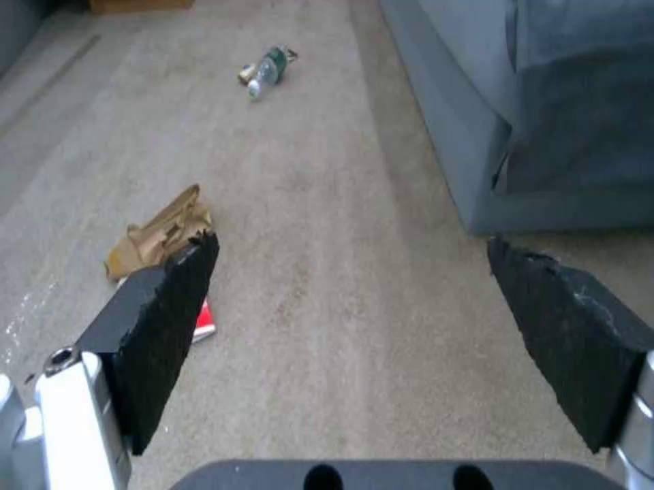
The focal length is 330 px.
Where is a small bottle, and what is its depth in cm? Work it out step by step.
Pixel: (271, 69)
Opposite edges: (254, 99), (282, 50)
Size in pixels = √((282 - 254)² + (99 - 50)²) = 56 px
Physical size ≈ 15.5 cm
Distance = focal length · physical size / size in pixels = 330 · 15.5 / 56 = 91.3 cm
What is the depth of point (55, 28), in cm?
130.5
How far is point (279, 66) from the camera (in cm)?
93.7
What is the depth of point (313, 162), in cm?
72.7
